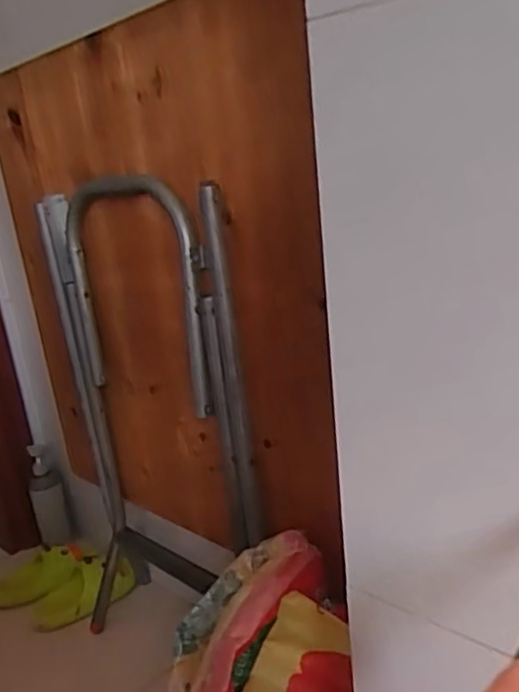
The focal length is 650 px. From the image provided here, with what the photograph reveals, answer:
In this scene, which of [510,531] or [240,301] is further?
[240,301]

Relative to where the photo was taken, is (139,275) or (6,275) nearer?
(139,275)

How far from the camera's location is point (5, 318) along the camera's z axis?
1.369 m

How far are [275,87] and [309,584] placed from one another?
1.875 feet

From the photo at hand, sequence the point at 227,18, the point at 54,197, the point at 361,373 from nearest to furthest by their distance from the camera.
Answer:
1. the point at 361,373
2. the point at 227,18
3. the point at 54,197

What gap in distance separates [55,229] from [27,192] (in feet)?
0.360

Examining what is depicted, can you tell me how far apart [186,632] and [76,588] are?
1.779 ft

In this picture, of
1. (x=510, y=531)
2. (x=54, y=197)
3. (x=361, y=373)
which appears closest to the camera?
(x=510, y=531)

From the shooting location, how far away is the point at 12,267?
128.2 cm

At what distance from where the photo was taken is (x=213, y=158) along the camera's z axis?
78.0 cm

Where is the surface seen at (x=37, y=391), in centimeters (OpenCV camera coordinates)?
(-48.0, 9.9, 137.4)

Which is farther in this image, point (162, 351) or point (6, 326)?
point (6, 326)

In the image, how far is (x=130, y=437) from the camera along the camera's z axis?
1.074 meters

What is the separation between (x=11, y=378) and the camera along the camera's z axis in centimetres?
142.8

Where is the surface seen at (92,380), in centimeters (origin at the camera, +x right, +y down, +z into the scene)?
(-28.0, 5.8, 107.1)

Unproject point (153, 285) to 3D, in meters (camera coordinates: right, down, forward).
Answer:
(-0.150, -0.084, 0.907)

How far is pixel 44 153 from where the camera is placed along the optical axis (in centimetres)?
101.3

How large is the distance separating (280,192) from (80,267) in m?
0.431

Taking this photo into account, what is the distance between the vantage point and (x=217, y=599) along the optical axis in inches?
33.69

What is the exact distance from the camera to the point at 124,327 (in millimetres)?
985

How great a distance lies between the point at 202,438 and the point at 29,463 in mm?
655

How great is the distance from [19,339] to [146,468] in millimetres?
493

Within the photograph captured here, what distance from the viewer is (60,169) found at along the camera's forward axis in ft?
3.264
